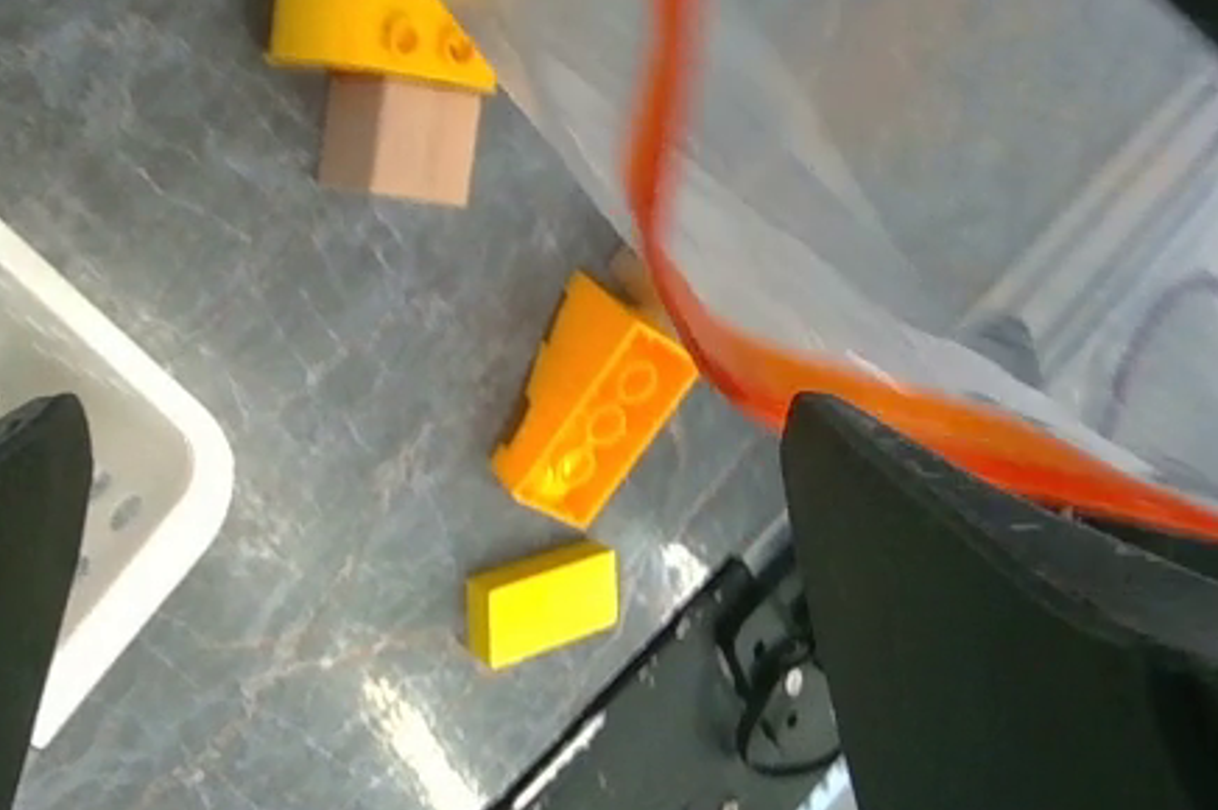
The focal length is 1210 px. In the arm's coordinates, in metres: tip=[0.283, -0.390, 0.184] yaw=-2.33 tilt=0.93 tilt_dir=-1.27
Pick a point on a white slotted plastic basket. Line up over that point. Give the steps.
White slotted plastic basket: pixel (141, 498)
Going straight down, the gripper lands at: (56, 281)
Error right in the picture ~ -0.004 m
Error up in the picture ~ -0.036 m
Picture right, in the arm's axes = (cos(yaw), sin(yaw)) = (cos(-2.33), sin(-2.33)) = (-0.688, -0.725)
Picture up, in the arm's axes = (-sin(yaw), cos(yaw)) = (0.725, -0.688)
Move = error right * picture right + error up * picture up = -0.004 * (-0.688, -0.725) + (-0.036) * (0.725, -0.688) = (-0.023, 0.028) m
Target = tip + move = (0.283, -0.390) + (-0.023, 0.028) = (0.260, -0.362) m
Distance to move = sqrt((-0.023)**2 + 0.028**2) = 0.036 m
Lined up already (within 0.02 m)? 0.036 >= 0.02, so no
